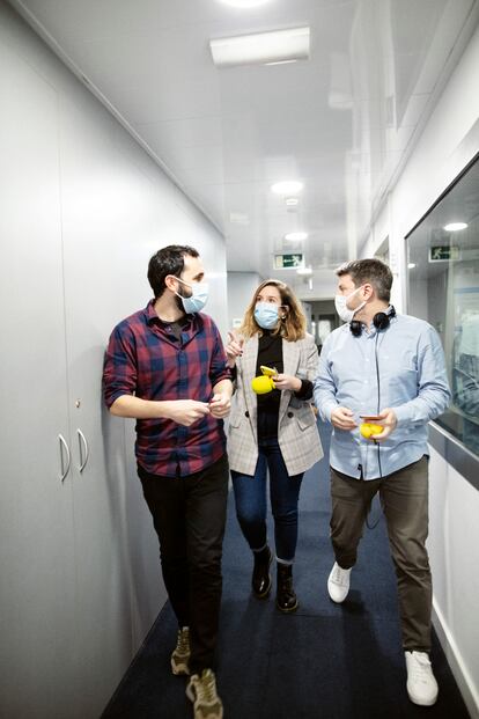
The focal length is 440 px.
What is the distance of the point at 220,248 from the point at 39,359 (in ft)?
11.8

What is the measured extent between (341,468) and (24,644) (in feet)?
4.62

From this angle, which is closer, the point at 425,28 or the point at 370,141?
the point at 425,28

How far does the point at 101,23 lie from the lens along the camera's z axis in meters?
1.58

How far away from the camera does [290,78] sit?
2.02m

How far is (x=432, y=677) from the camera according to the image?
1785 mm

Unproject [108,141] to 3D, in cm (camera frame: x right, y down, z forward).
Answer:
(-64, -105, 212)

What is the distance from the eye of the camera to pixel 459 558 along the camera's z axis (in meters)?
1.94

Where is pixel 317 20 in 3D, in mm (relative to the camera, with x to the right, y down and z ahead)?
(290, -1259, 1627)

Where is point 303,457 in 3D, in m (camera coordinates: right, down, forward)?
(0.33, 0.51, 2.28)

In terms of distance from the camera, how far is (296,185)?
12.0 ft

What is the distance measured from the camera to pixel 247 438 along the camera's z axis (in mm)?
2287

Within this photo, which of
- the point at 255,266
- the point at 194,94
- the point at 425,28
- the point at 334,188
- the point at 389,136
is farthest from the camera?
the point at 255,266

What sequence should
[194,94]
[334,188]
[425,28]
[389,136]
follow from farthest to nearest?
[334,188] > [389,136] > [194,94] > [425,28]

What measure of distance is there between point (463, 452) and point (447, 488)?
1.21 feet

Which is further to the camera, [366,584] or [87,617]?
[366,584]

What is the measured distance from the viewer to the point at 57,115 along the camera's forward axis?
1671 millimetres

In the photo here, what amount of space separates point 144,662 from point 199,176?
2979 mm

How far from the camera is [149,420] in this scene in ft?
6.02

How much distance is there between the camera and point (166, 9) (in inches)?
60.1

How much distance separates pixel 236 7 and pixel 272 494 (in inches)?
84.3

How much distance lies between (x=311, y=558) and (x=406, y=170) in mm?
2755

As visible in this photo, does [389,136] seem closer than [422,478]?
No
